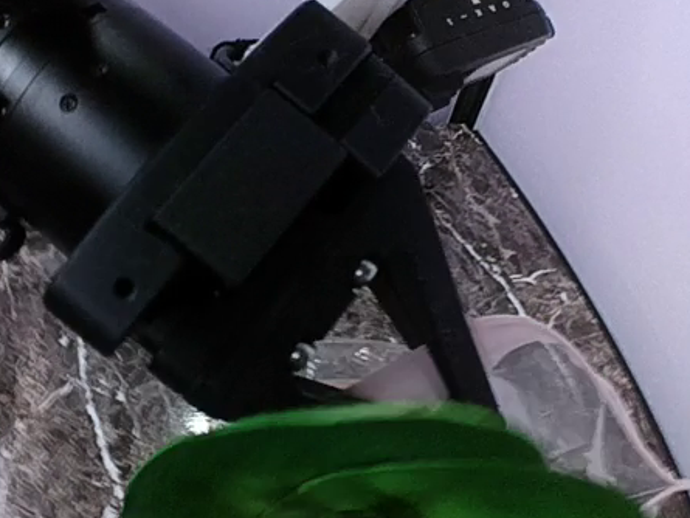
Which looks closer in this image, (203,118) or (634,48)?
(203,118)

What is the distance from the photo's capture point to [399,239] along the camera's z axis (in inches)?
4.33

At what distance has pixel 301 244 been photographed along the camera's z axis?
0.101m

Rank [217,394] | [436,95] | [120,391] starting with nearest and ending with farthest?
1. [217,394]
2. [436,95]
3. [120,391]

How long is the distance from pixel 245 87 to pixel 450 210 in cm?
55.3

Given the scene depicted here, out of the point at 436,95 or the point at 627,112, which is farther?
the point at 627,112

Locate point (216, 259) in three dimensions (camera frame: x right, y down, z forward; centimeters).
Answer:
(-1.7, 0.0, 6.9)

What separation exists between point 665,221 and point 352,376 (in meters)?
0.361

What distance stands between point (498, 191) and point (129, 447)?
51.9 centimetres

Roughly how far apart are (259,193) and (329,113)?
18 millimetres

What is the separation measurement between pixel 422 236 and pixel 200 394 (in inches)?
2.20

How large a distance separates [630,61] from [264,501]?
595 mm

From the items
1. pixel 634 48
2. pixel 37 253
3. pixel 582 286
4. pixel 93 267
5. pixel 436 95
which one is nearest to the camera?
pixel 93 267

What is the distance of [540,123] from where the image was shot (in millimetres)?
658

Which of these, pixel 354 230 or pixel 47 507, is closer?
pixel 354 230

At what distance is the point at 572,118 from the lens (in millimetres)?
603

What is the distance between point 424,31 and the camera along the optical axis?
0.121 meters

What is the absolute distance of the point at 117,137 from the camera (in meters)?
0.088

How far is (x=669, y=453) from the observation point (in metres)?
0.454

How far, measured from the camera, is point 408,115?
84 mm

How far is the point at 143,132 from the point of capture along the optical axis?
8.9cm

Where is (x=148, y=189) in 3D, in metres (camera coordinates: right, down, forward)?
(-0.026, -0.009, 0.067)

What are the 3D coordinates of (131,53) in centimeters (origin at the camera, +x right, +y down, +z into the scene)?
(-4.0, -4.0, 9.2)
